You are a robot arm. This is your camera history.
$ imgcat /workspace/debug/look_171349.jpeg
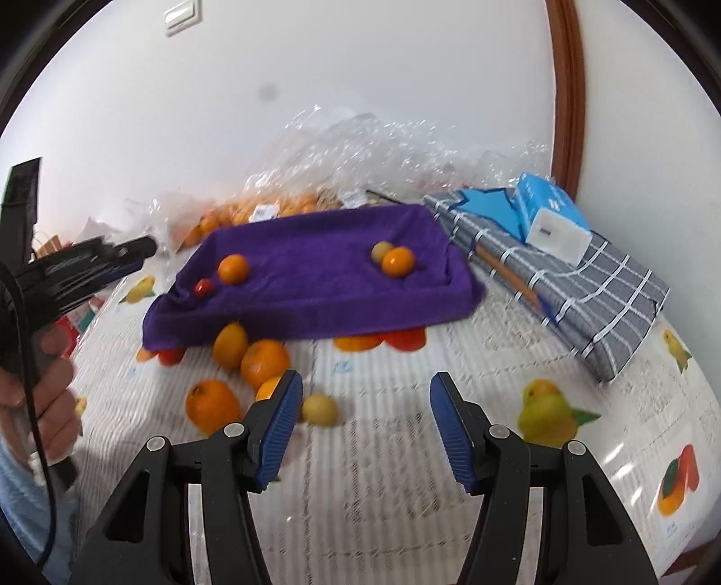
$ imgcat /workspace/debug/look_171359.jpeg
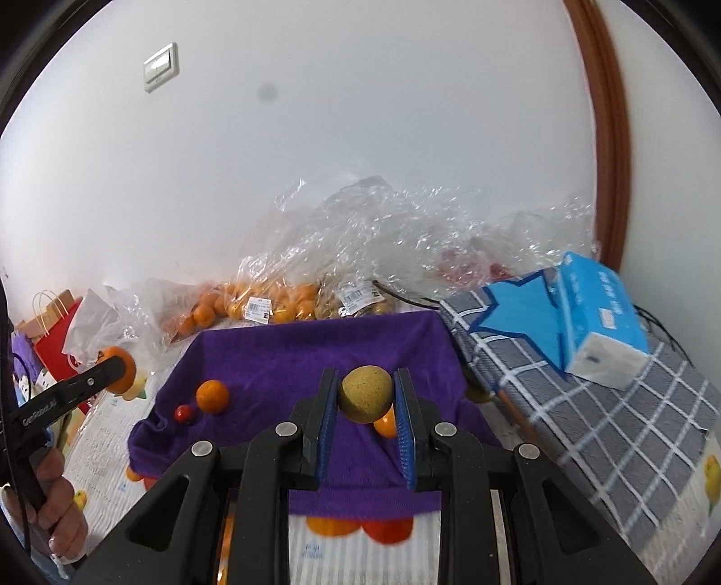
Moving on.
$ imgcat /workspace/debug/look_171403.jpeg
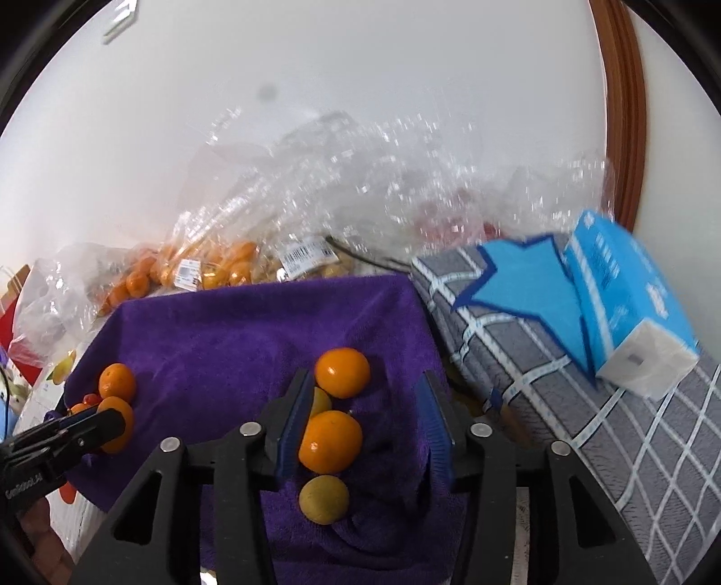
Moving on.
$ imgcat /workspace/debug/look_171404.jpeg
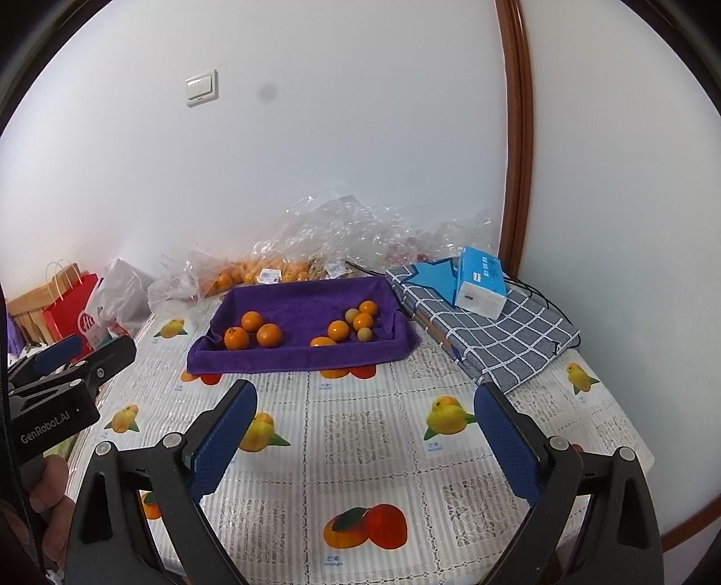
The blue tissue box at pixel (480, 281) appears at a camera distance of 18 inches.
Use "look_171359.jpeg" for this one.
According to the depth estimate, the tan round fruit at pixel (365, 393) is 4 inches from the camera.
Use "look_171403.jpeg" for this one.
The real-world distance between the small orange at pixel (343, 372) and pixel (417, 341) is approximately 2 inches.
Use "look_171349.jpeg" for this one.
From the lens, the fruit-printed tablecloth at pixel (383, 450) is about 7 inches away.
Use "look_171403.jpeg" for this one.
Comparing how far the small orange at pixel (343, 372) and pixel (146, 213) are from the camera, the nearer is the small orange at pixel (343, 372).
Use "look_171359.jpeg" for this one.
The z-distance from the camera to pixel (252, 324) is 16 inches.
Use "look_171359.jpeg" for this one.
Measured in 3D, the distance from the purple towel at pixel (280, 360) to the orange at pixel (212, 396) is 4 inches.
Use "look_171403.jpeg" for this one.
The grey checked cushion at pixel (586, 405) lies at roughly 4 inches from the camera.
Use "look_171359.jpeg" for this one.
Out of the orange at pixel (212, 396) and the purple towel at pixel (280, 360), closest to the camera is the orange.
